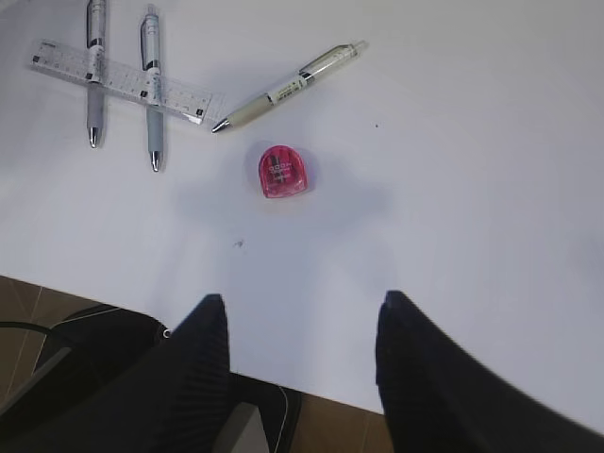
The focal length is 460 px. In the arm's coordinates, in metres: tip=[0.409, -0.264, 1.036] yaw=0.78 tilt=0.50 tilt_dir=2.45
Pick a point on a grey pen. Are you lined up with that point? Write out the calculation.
Grey pen: at (149, 28)
Spot straight below the gripper: (310, 262)
Offset right in the picture ≈ -0.136 m
Offset up in the picture ≈ 0.201 m
Picture right, in the arm's axes = (cos(yaw), sin(yaw)) = (cos(0.78), sin(0.78)) = (0.711, 0.703)
Picture up, in the arm's axes = (-sin(yaw), cos(yaw)) = (-0.703, 0.711)
Move = offset right × picture right + offset up × picture up = -0.136 × (0.711, 0.703) + 0.201 × (-0.703, 0.711) = (-0.238, 0.047) m
Goal = tip + move = (0.409, -0.264) + (-0.238, 0.047) = (0.171, -0.217) m
Length of the move = √((-0.238)² + 0.047²) = 0.243 m
Lined up (within 0.02 m)? 0.243 ≥ 0.02, so no
